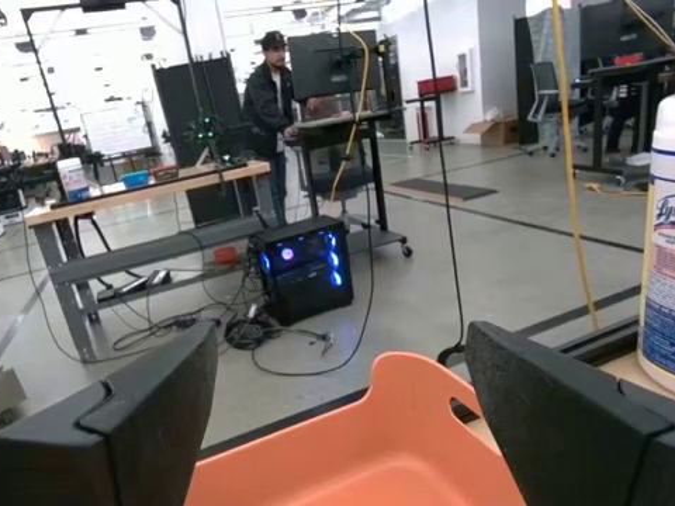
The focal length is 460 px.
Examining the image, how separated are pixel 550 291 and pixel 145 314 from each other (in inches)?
75.58

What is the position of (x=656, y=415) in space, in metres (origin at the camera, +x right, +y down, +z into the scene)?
(0.044, 0.022, 0.066)

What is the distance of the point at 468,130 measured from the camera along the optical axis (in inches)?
201.73

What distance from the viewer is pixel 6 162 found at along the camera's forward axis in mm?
3929

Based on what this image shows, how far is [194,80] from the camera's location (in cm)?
185.0

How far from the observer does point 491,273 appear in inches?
88.57

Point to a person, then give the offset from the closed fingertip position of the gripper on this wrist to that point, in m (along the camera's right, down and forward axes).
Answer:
(270, 104), offset (-0.374, -0.841, 2.395)

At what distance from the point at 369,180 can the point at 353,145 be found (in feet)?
0.689

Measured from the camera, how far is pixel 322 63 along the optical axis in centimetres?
210.8

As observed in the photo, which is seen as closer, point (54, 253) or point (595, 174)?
point (54, 253)

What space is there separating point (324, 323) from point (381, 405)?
5.586 feet

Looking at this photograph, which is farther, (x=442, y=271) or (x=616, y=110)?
(x=616, y=110)

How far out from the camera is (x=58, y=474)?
46mm

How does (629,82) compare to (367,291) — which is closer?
(367,291)

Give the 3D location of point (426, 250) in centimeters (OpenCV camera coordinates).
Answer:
(50.4, -1.1, 266.5)

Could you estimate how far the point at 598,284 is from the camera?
6.681 feet

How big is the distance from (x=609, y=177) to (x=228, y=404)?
10.932 feet

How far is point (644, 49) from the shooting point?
333.6 cm
